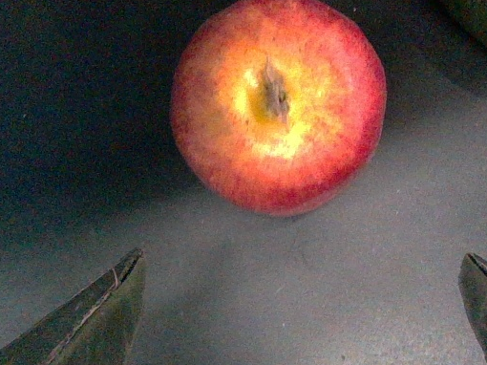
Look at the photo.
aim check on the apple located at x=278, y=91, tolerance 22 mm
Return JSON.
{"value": false}
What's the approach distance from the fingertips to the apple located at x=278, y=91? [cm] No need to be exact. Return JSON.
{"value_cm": 3}
